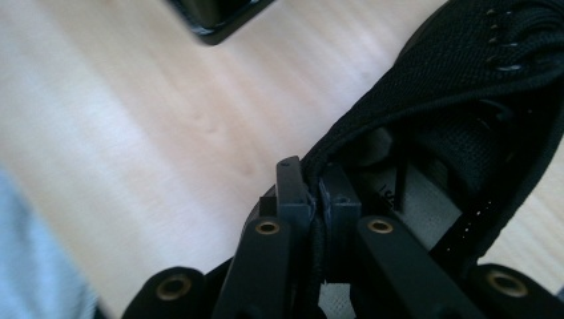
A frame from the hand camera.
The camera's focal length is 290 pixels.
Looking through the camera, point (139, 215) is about 18.1 centimeters away.
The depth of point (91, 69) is 19.6 centimeters.
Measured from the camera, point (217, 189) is 18.5 centimeters away.
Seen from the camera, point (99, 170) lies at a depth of 18.5 centimeters.
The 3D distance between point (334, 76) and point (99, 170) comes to 16.7 centimeters.
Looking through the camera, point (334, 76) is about 19.9 centimeters away.
